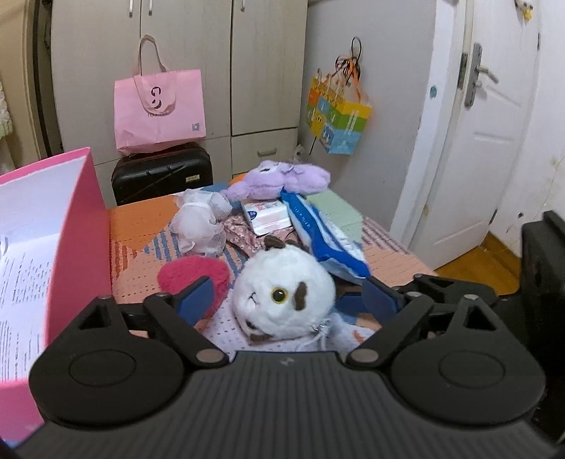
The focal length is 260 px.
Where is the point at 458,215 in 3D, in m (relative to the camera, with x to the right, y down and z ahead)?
(0.760, -0.009, 0.976)

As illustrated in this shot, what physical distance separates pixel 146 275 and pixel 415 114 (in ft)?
2.450

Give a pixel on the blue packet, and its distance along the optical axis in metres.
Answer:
[325, 237], 0.230 metres

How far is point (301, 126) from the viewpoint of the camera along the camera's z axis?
122.6cm

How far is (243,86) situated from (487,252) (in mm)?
1669

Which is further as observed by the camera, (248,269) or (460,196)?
(460,196)

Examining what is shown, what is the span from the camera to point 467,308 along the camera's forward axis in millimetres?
77

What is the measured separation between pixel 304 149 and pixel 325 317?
113.2 cm

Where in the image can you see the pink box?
(46, 240)

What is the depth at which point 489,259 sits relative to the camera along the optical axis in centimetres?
125.5

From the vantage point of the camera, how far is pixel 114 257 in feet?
0.838

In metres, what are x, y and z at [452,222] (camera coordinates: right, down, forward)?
(0.732, 0.022, 0.986)

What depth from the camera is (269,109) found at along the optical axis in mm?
1096

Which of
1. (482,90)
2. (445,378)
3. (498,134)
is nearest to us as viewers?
(445,378)

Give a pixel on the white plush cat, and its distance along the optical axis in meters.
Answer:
(284,293), 0.170 meters

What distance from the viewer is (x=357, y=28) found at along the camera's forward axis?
74.0 cm

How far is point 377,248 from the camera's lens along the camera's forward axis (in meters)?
0.310

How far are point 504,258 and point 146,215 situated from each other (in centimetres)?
178.4

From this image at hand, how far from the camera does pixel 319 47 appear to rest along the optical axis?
0.953m
